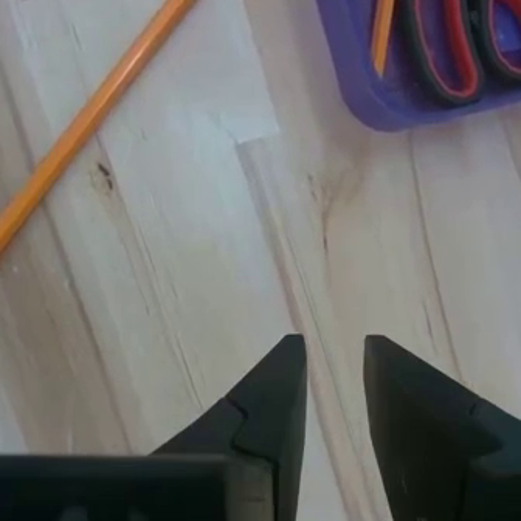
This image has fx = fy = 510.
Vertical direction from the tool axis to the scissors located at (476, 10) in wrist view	up
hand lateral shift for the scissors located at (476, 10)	7.4 cm to the right
